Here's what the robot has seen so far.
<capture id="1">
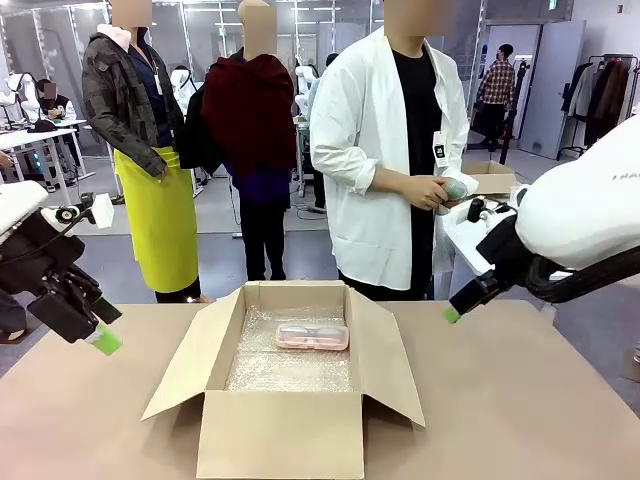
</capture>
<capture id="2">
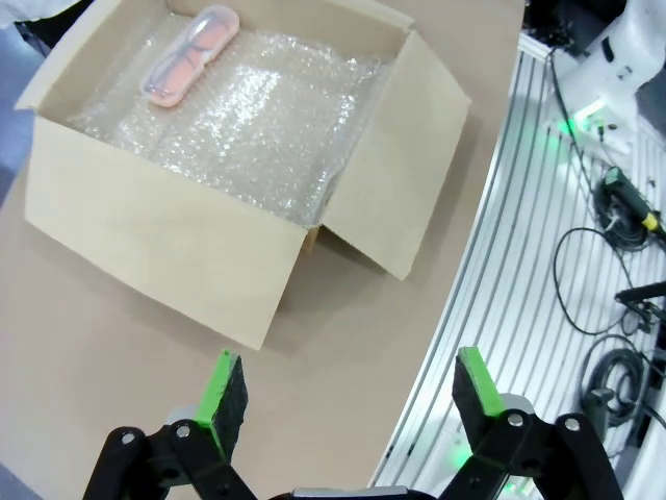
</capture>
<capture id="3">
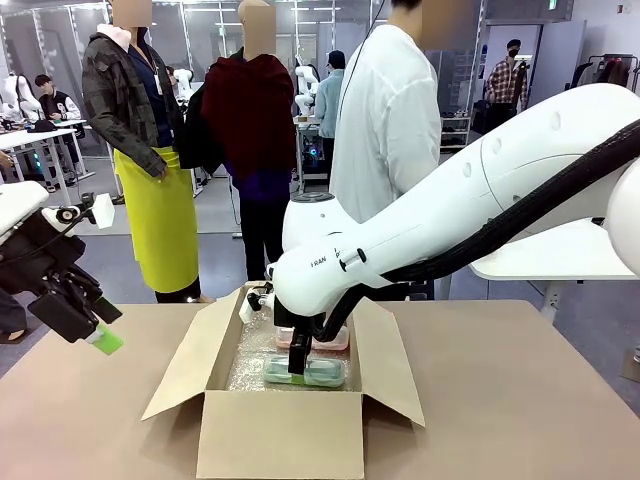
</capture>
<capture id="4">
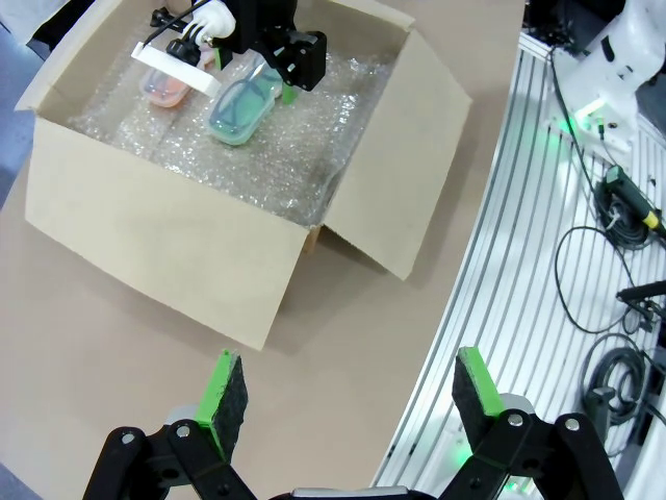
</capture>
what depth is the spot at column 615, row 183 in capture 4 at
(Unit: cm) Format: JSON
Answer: {"result_cm": 57.5}
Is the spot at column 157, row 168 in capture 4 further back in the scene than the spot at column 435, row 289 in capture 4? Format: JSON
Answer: {"result": false}
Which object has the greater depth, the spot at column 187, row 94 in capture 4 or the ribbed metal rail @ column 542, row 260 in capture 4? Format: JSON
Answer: {"result": "ribbed metal rail @ column 542, row 260 in capture 4"}
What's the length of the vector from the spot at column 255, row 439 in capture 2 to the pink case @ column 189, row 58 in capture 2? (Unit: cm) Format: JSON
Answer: {"result_cm": 45.6}
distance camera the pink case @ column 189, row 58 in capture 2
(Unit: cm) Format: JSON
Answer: {"result_cm": 40.3}
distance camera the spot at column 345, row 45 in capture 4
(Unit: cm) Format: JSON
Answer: {"result_cm": 41.8}
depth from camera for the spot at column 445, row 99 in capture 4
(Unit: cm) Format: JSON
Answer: {"result_cm": 38.3}
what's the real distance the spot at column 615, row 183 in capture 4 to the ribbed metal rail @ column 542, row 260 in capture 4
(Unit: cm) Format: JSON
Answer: {"result_cm": 23.8}
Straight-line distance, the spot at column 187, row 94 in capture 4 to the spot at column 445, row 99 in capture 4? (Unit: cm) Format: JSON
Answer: {"result_cm": 31.3}
